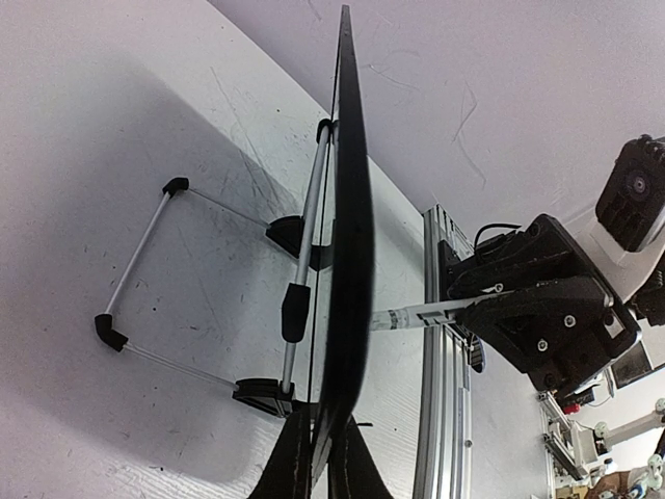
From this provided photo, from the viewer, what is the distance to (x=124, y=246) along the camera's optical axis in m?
0.222

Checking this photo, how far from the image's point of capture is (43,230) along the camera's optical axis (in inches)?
7.08

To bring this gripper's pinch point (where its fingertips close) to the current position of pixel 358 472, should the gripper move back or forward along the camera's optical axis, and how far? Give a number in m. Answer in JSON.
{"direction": "back", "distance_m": 0.031}

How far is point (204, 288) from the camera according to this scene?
0.845 feet

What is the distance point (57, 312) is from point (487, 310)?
234mm

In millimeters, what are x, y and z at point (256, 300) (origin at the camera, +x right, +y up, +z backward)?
(-56, -48, -289)

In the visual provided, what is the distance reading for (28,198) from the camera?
0.179 m

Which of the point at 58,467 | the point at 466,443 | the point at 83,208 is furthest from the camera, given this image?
the point at 466,443

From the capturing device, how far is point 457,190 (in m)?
0.669

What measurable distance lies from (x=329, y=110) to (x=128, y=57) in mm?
394

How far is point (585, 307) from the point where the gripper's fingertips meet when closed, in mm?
142

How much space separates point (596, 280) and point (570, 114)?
0.543m

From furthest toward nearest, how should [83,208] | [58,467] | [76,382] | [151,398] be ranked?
[83,208] > [151,398] > [76,382] > [58,467]

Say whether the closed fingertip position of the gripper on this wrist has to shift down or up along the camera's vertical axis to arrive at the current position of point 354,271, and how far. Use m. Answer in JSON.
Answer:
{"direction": "up", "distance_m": 0.047}

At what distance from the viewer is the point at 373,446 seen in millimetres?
298

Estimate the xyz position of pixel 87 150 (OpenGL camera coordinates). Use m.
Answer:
(-0.186, 0.073, -0.230)

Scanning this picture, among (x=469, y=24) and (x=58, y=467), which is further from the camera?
(x=469, y=24)

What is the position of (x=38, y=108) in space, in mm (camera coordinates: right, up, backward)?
(-229, 108, -206)

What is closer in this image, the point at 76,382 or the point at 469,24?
the point at 76,382

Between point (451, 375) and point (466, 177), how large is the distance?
1.267ft

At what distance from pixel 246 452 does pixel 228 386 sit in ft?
0.163

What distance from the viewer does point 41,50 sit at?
0.223 meters

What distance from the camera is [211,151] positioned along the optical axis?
0.337m

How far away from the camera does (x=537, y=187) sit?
0.618 meters

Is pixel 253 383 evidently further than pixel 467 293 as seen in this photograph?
Yes

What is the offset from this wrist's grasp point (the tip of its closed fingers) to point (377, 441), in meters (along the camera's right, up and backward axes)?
(0.052, -0.140, -0.211)

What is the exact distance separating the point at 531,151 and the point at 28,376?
753mm
